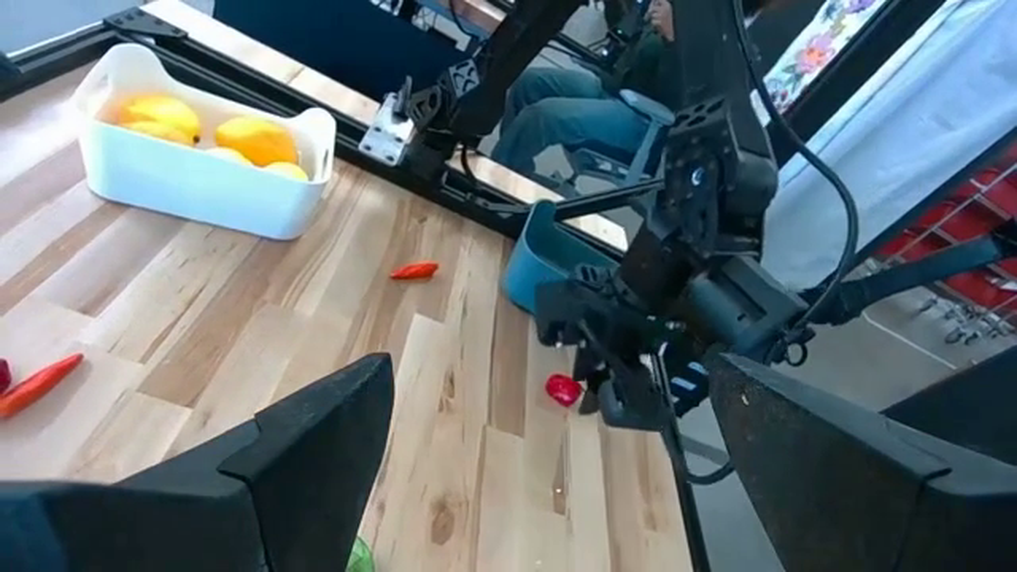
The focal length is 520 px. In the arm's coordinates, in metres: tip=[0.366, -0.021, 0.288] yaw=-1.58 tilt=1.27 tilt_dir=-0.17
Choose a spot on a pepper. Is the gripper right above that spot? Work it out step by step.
Pepper: at (34, 388)
Going straight down, the gripper lands: below the picture
Offset right in the picture ≈ -0.200 m
Offset up in the picture ≈ 0.132 m
Picture right, in the arm's axes = (cos(yaw), sin(yaw)) = (cos(-1.58), sin(-1.58)) = (-0.009, -1.000)
Picture up, in the arm's axes = (-sin(yaw), cos(yaw)) = (1.000, -0.009)
Move = offset right * picture right + offset up * picture up = -0.200 * (-0.009, -1.000) + 0.132 * (1.000, -0.009) = (0.134, 0.199) m
Target = tip + move = (0.366, -0.021) + (0.134, 0.199) = (0.500, 0.178) m
Length of the move = sqrt(0.134^2 + 0.199^2) = 0.240 m
Lined up (within 0.02 m)? 0.240 >= 0.02, so no
